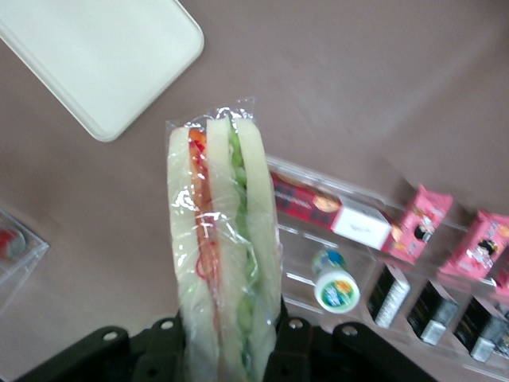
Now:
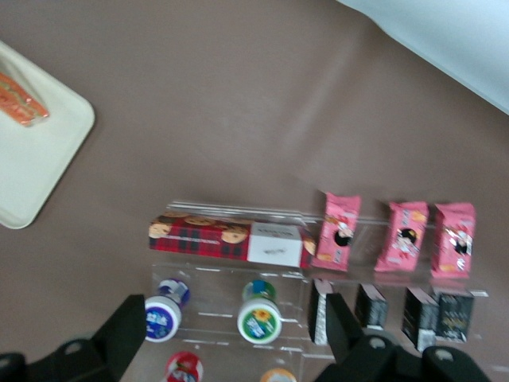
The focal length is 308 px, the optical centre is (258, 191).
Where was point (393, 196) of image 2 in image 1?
[476, 203]
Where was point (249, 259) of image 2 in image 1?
[334, 229]
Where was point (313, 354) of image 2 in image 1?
hidden
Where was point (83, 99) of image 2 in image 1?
[195, 23]
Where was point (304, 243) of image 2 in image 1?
[392, 229]
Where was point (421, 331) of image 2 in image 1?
[481, 340]
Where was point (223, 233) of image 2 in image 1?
[318, 199]
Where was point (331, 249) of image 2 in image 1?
[407, 240]
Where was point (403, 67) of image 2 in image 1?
out of view
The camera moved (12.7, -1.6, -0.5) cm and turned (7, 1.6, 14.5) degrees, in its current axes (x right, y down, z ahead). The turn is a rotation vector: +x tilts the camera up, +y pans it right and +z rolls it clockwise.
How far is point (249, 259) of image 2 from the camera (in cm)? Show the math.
In image 1: (334, 229)
Lens distortion: small
With the camera's turn undone = (334, 229) rotated by (-7, -1.6, -14.5) degrees = (338, 248)
Parallax in x = 338 − 249 = 89 px
Pixels from centre = 338 − 258 = 80 px
Depth = (focal length × move right − pixels from centre × move ahead) / parallax = (308 × 12.7 − 80 × (-0.5)) / 89 = (3911.6 − (-40)) / 89 = 3951.6 / 89 = 44.4 cm
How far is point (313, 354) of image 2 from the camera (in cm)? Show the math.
In image 1: hidden, so can't triangulate
Depth ≈ 50.8 cm
